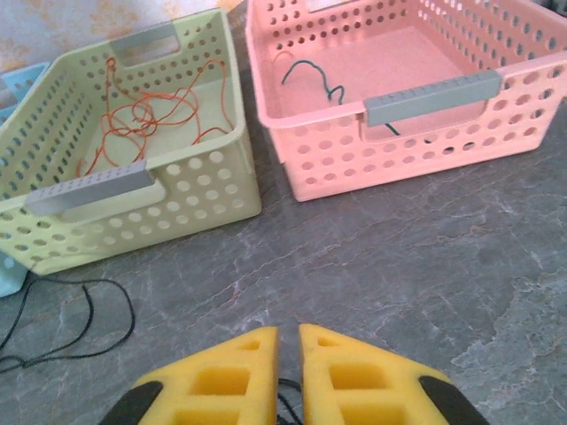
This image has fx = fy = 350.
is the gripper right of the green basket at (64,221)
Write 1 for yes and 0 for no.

1

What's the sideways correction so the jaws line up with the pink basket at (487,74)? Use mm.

Around 117 millimeters right.

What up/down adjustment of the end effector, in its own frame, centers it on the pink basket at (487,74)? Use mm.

Go 56 millimeters up.

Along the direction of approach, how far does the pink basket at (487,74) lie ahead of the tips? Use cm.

Approx. 14.6 centimeters.

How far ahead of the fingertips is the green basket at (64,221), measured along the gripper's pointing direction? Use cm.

Around 14.3 centimeters forward.

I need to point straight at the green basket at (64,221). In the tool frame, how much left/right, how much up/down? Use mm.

Move 156 millimeters left and 40 millimeters down.

